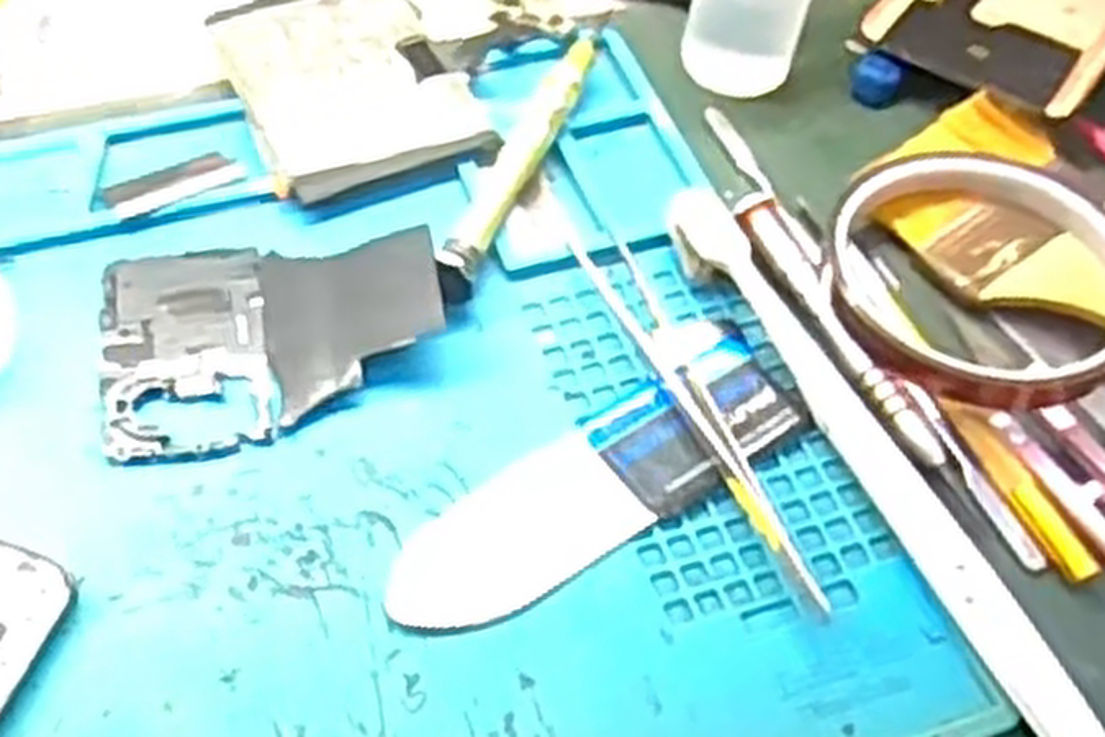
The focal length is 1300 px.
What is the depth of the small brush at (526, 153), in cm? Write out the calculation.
Opposite edges: (591, 31), (442, 297)
True size parallel to the image plane ≈ 8.8 cm
Apparent size = sqrt((591 - 442)^2 + (297 - 31)^2) = 305 px
Depth = focal length * true size / apparent size = 1300 * 8.8 / 305 = 37.5 cm
